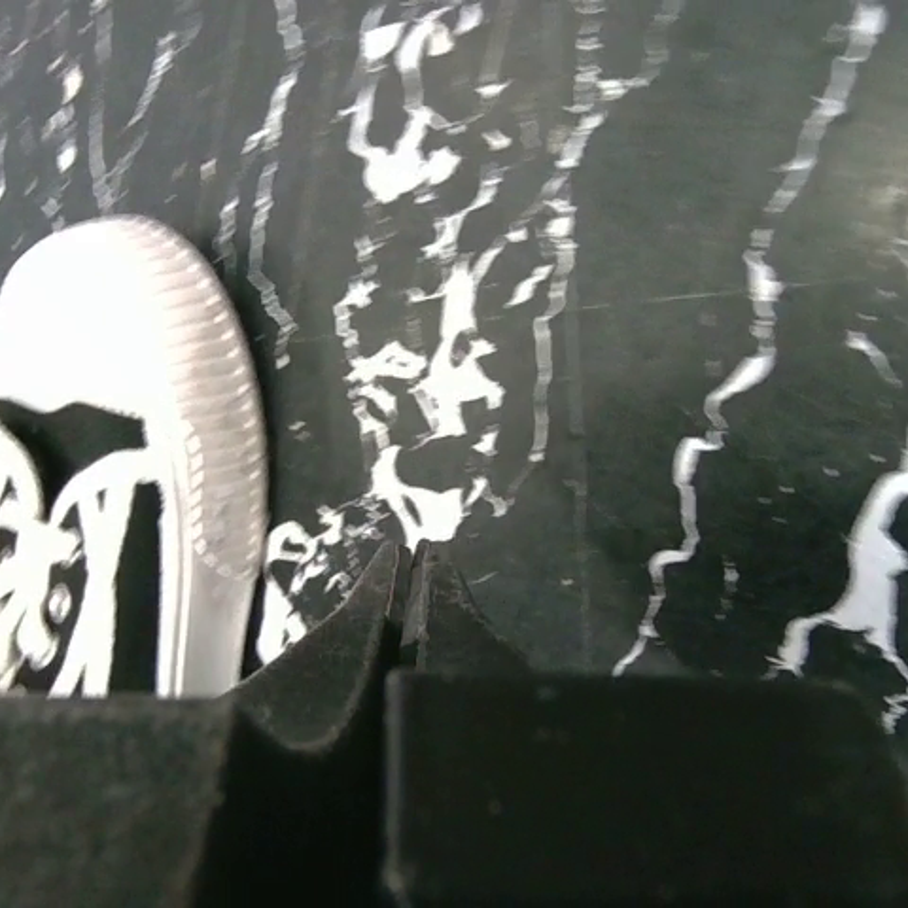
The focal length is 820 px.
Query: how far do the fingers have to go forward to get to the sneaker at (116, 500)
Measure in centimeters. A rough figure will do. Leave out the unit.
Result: 4
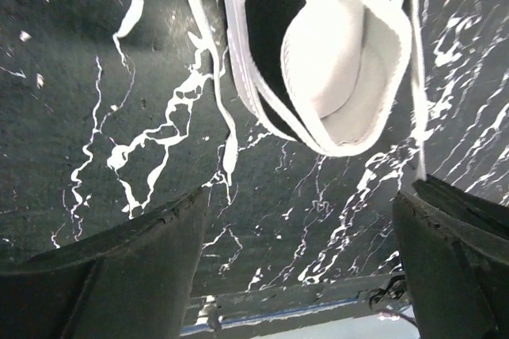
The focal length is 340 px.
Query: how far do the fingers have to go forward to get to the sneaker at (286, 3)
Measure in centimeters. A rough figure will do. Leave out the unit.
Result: 5
